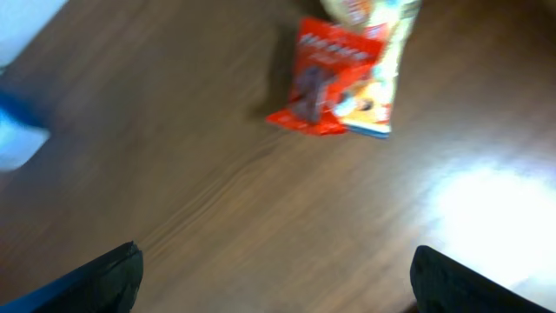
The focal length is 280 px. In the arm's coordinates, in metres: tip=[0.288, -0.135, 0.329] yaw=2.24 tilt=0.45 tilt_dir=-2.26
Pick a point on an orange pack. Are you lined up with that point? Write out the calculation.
Orange pack: pixel (336, 57)
Where the gripper would land: (298, 182)
Gap right in the image ≈ 0.048 m
Gap up in the image ≈ 0.162 m
Image right, in the arm's axes = (cos(yaw), sin(yaw)) = (cos(2.24), sin(2.24)) = (-0.620, 0.784)
Image up, in the arm's axes = (-sin(yaw), cos(yaw)) = (-0.784, -0.620)
Move = gap right × image right + gap up × image up = 0.048 × (-0.620, 0.784) + 0.162 × (-0.784, -0.620) = (-0.157, -0.063) m
Target = tip + move = (0.288, -0.135) + (-0.157, -0.063) = (0.131, -0.198) m
Length of the move = √((-0.157)² + (-0.063)²) = 0.169 m
Lined up (within 0.02 m)? 0.169 ≥ 0.02, so no
